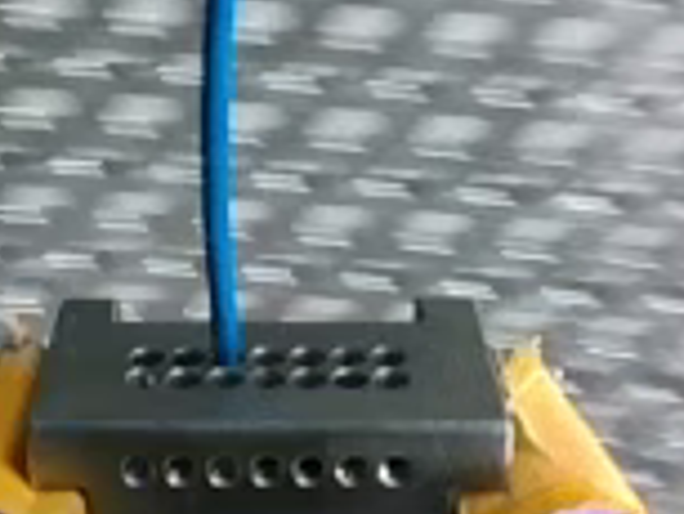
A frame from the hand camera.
Input: Tell me the distance from the viewpoint to the spot at pixel (x=346, y=127). In mm, please. Spell it out.
Output: two hundred fifty-seven millimetres
Input: Tell me the distance from the viewpoint to the spot at pixel (x=529, y=158). In mm, please. Spell it out.
Output: two hundred sixty-one millimetres
Input: Tell me the distance from the viewpoint to the spot at pixel (x=270, y=91). In mm, please. Spell it out.
Output: two hundred fifty-four millimetres
Input: Tell me the distance from the viewpoint to the spot at pixel (x=96, y=328). In mm, please. Spell it out.
Output: one hundred twenty-six millimetres
Input: Tell me the distance from the viewpoint to the spot at pixel (x=42, y=484). In mm, please. Spell it out.
Output: one hundred fourteen millimetres
Input: Tell me the distance from the viewpoint to the spot at pixel (x=646, y=87). In mm, please. Spell it out.
Output: two hundred fifty-five millimetres
Input: Camera distance of the spot at pixel (x=87, y=172) (mm)? Spell it out.
Output: two hundred sixty millimetres
